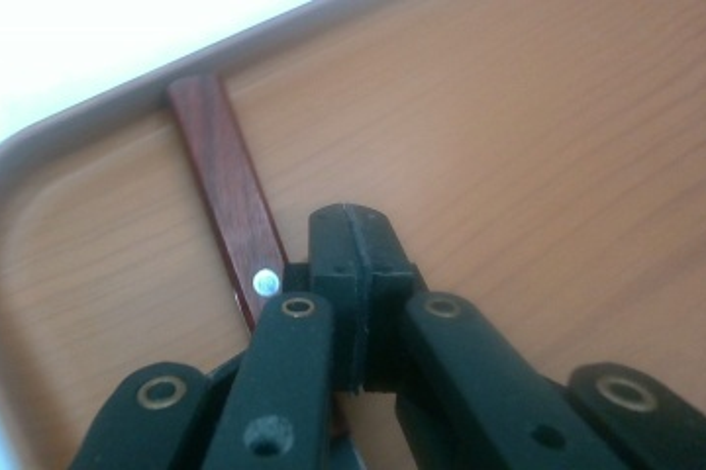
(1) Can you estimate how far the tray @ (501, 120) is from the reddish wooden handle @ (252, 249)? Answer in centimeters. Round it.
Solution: roughly 10cm
